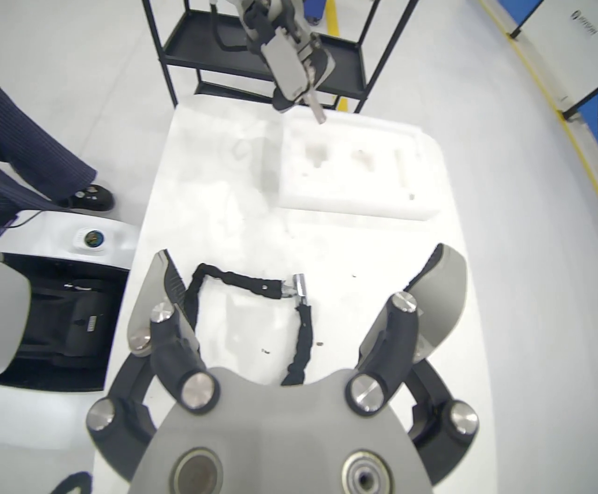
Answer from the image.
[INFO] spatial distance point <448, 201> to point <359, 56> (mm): 752
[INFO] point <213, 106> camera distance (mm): 454
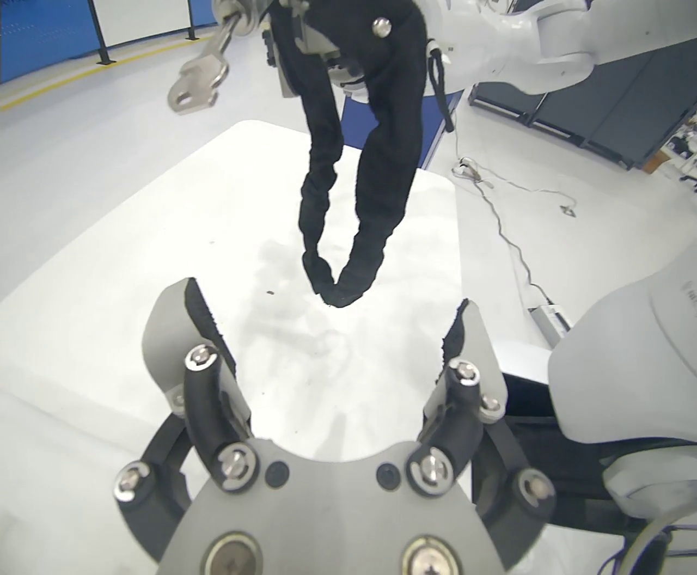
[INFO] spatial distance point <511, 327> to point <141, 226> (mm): 1429
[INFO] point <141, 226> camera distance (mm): 399
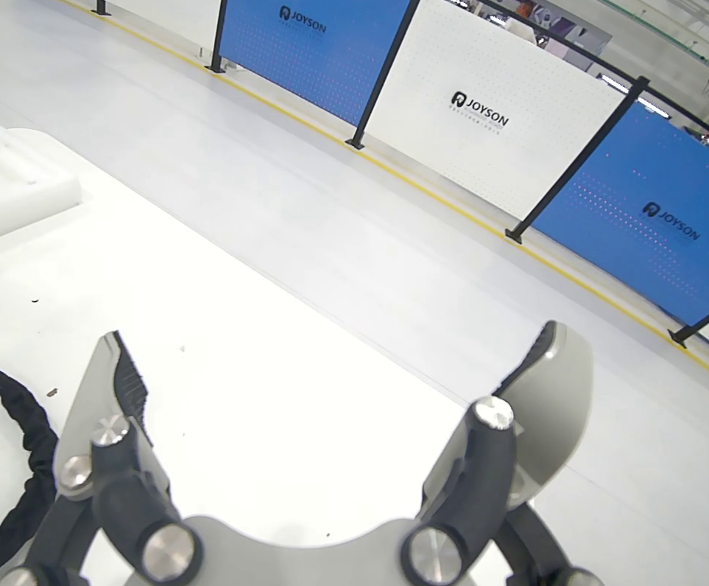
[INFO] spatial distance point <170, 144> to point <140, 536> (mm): 2120
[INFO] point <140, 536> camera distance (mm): 57
